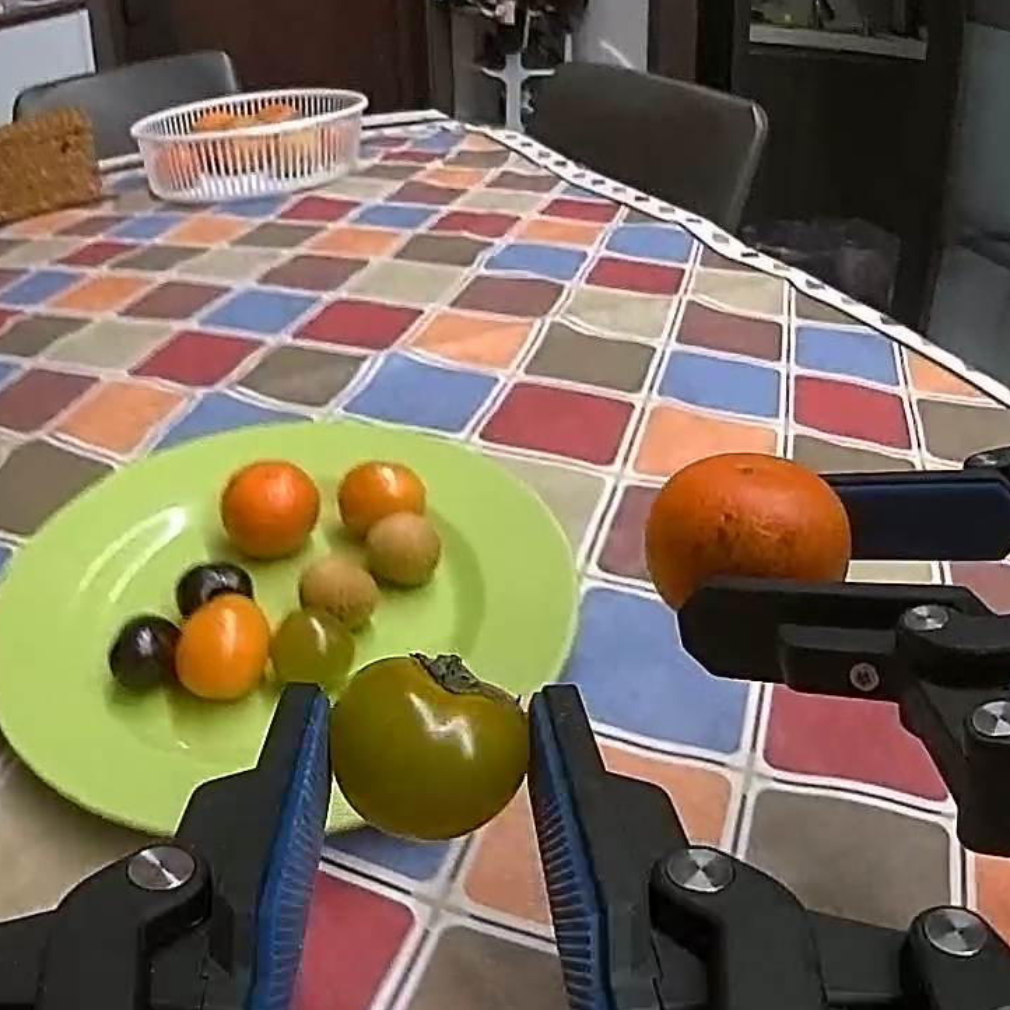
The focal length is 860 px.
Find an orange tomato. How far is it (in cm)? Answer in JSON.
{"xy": [270, 502], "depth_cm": 32.8}
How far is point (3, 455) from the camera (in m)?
0.428
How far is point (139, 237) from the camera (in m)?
0.744
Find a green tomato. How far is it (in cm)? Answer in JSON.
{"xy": [425, 749], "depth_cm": 11.2}
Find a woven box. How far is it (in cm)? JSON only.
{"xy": [30, 168], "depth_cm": 82.9}
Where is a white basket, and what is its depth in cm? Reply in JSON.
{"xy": [309, 148], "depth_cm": 85.0}
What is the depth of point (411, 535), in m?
0.320
